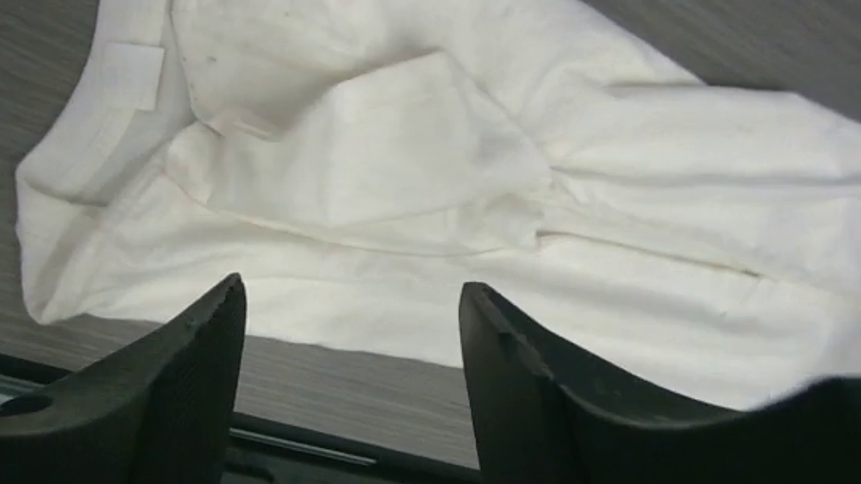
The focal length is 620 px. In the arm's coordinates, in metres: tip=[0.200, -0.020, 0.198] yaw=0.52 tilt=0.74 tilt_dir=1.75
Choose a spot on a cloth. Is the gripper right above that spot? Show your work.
Cloth: at (335, 105)
Where the gripper would land: (255, 185)
Offset right in the picture ≈ 0.044 m
Offset up in the picture ≈ 0.042 m
Picture right, in the arm's axes = (cos(yaw), sin(yaw)) = (cos(0.52), sin(0.52)) = (0.868, 0.497)
Picture up, in the arm's axes = (-sin(yaw), cos(yaw)) = (-0.497, 0.868)
Move = offset right × picture right + offset up × picture up = 0.044 × (0.868, 0.497) + 0.042 × (-0.497, 0.868) = (0.017, 0.058) m
Goal = tip + move = (0.200, -0.020) + (0.017, 0.058) = (0.217, 0.038) m
Distance to move = √(0.017² + 0.058²) = 0.060 m
Lined up (within 0.02 m)? 0.060 ≥ 0.02, so no
